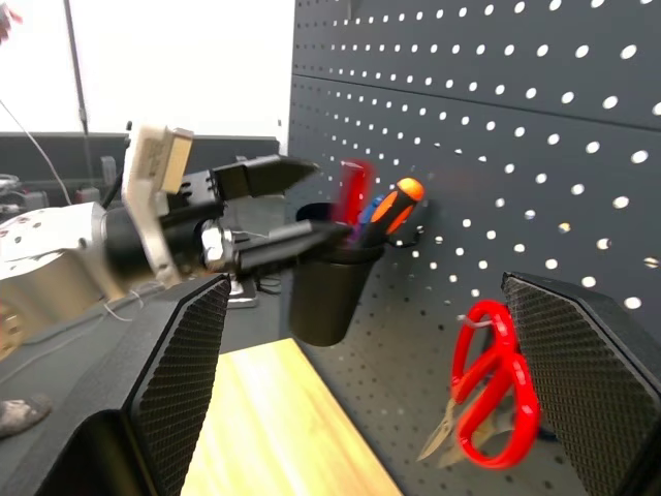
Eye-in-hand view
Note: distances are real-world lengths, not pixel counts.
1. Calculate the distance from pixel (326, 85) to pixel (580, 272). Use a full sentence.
The distance separating pixel (326, 85) and pixel (580, 272) is roughly 33.8 centimeters.
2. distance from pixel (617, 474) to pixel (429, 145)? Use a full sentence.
The vector from pixel (617, 474) to pixel (429, 145) has a length of 28.1 centimeters.
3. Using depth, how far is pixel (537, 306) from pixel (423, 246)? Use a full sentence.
Taking depth into account, pixel (537, 306) and pixel (423, 246) are 25.1 centimeters apart.
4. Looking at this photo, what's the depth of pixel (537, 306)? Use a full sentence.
Pixel (537, 306) appears at a camera distance of 9.1 centimeters.
